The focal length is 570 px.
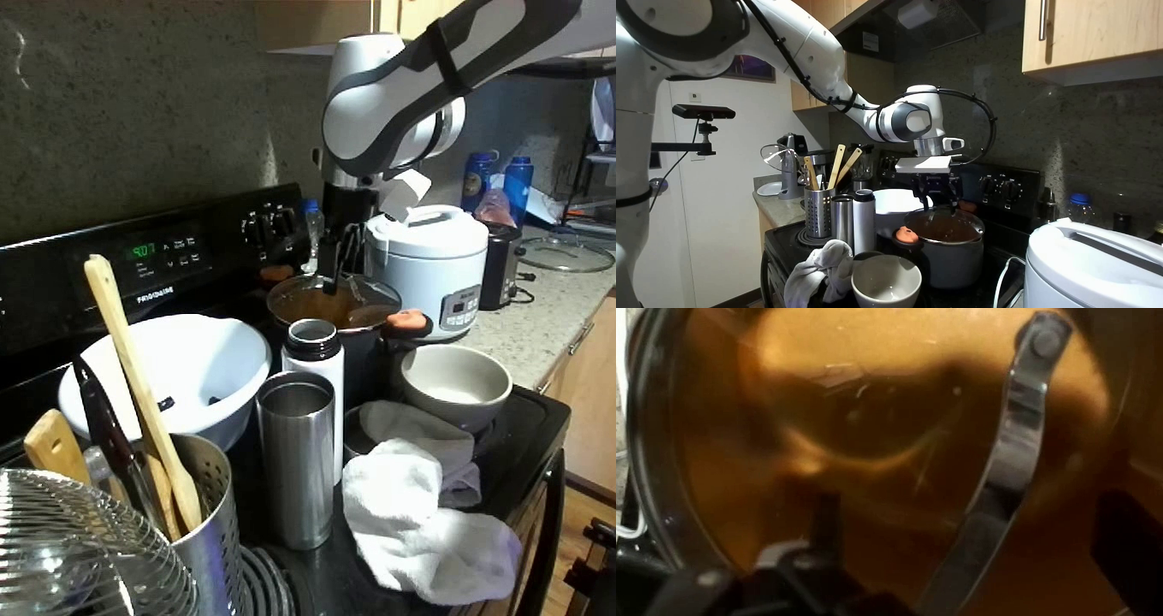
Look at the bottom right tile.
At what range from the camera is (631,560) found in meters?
0.39

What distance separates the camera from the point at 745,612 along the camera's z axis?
0.364 ft

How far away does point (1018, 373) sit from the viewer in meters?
0.16

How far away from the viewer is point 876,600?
3.88 inches

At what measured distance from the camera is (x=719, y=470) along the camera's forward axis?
0.779 feet

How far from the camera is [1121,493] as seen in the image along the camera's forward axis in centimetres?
15.7

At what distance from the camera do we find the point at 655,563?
39.5 cm
